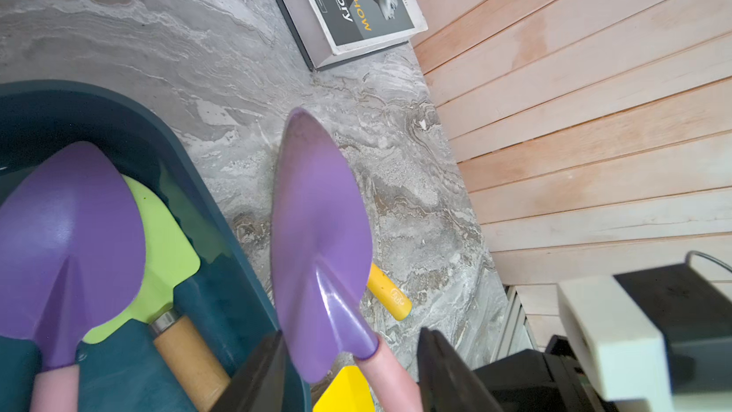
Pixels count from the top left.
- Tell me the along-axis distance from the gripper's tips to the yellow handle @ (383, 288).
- Around 169 mm forward.
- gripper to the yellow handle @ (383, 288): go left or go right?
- My answer: right.
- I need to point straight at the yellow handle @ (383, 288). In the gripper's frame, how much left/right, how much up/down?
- You'd move 35 mm right and 157 mm down.
